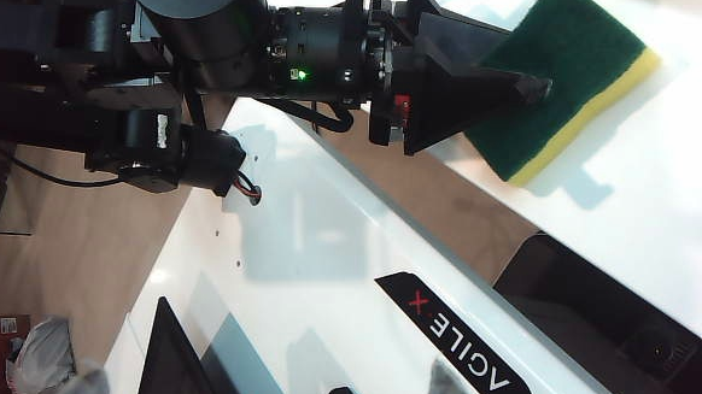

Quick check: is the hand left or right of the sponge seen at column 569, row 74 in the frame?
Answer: left
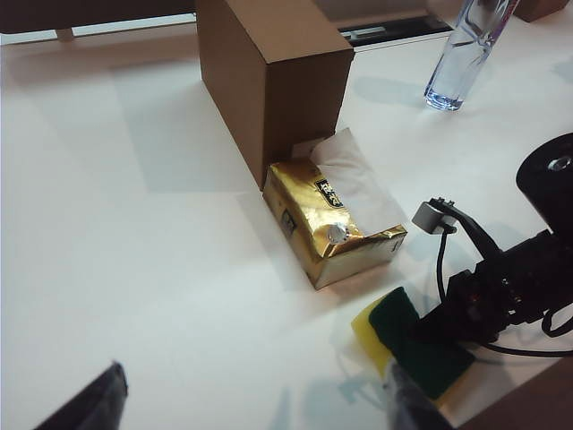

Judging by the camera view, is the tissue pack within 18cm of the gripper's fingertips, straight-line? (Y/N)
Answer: N
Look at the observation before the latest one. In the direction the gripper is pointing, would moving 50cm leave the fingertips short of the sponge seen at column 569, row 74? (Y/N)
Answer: N
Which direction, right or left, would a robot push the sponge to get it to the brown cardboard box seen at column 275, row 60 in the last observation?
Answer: left
